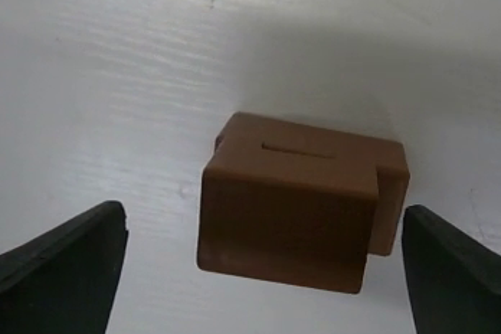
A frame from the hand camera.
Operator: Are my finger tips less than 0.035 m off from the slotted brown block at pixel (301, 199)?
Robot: Yes
